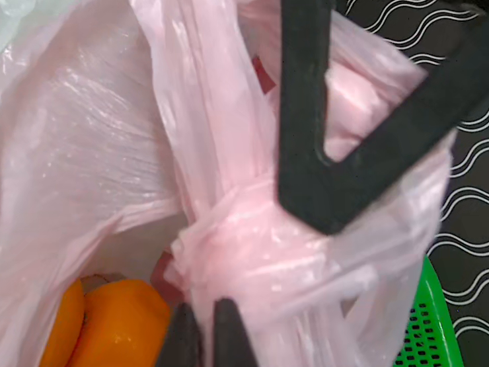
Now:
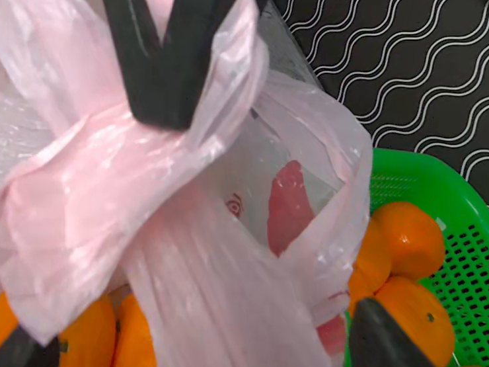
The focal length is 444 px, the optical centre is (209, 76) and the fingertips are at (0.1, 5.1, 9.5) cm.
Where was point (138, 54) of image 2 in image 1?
[310, 155]
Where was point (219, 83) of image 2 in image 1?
[395, 221]
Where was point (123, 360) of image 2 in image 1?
[85, 359]
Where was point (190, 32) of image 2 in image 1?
[385, 166]
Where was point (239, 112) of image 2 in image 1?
[411, 258]
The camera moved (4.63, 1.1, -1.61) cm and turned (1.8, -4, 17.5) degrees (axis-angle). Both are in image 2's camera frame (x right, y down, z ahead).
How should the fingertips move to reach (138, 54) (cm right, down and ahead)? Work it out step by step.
In image 1: (310, 155)
Lens distortion: small
Without the rotation = (310, 155) rotated by (-1.8, 4, -17.5) degrees = (365, 131)
Parallax in x = 365 - 138 = 227 px
Pixels from centre = 365 - 209 = 156 px
Depth = (focal length × move right - pixels from centre × move ahead) / parallax = (444 × 4.63 - 156 × (-1.61)) / 227 = (2055.72 - (-251.16)) / 227 = 2306.88 / 227 = 10.2 cm
Right of the camera = (x - centre x) × depth / focal length = (138 - 209) × 10.2 / 444 = -1.6 cm
Down from the camera = (y - centre y) × depth / focal length = (54 - 76) × 10.2 / 444 = -0.5 cm
From the fingertips = (right, down, depth) - fingertips = (-1.6, -0.5, 10.2) - (0.1, 5.1, 9.5) = (-1.7, -5.6, 0.7) cm
Between the fingers? no
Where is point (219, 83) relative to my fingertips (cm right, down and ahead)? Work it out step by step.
In image 1: (395, 221)
Lens distortion: small
Without the rotation = (395, 221) rotated by (-1.8, 4, -17.5) degrees = (473, 171)
Parallax in x = 473 - 219 = 254 px
Pixels from centre = 473 - 209 = 264 px
Depth = (focal length × move right - pixels from centre × move ahead) / parallax = (444 × 4.63 - 264 × (-1.61)) / 254 = (2055.72 - (-425.04)) / 254 = 2480.76 / 254 = 9.8 cm
Right of the camera = (x - centre x) × depth / focal length = (219 - 209) × 9.8 / 444 = 0.2 cm
Down from the camera = (y - centre y) × depth / focal length = (83 - 76) × 9.8 / 444 = 0.2 cm
From the fingertips = (right, down, depth) - fingertips = (0.2, 0.2, 9.8) - (0.1, 5.1, 9.5) = (0.1, -4.9, 0.3) cm
Between the fingers? no
